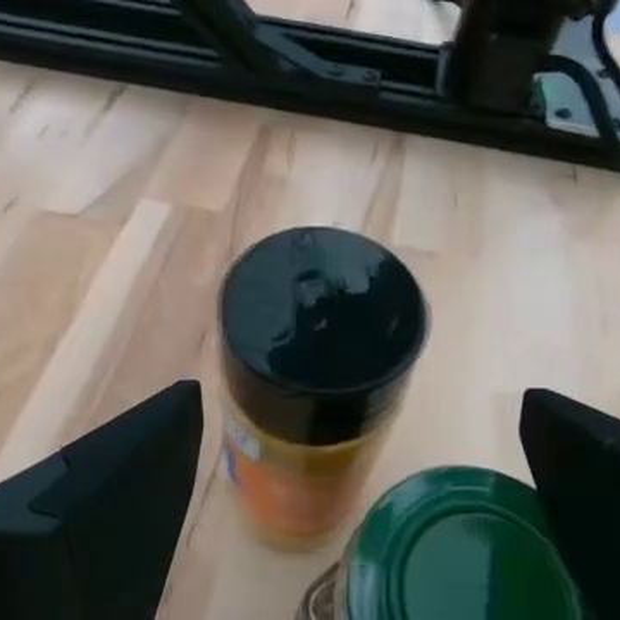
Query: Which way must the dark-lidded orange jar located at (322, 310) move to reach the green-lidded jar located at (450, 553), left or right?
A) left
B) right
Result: B
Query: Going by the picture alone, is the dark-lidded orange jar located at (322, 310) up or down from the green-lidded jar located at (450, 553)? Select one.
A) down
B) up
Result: B
